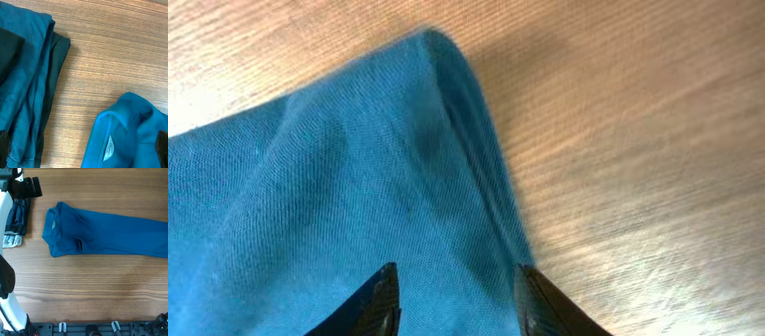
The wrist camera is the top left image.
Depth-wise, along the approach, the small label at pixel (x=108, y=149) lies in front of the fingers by 11 centimeters.
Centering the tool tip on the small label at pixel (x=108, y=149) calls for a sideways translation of 4 centimeters right.
